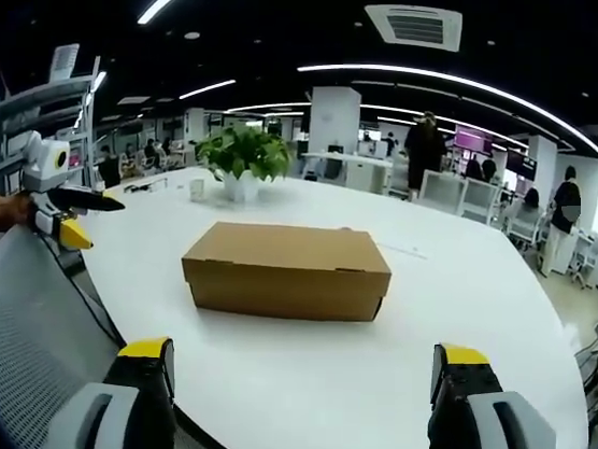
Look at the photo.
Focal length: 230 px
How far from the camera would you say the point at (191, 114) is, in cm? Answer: Estimated at 533.2 centimetres.
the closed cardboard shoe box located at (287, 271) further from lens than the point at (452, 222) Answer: No
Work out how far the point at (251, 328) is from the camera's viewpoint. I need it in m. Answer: Somewhere near 0.300 metres.
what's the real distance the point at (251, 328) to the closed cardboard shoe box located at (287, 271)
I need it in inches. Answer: I'd say 4.1 inches.
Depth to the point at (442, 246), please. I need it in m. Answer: Maybe 0.609 metres.
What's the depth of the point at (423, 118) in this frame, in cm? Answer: 235.1 centimetres or so.
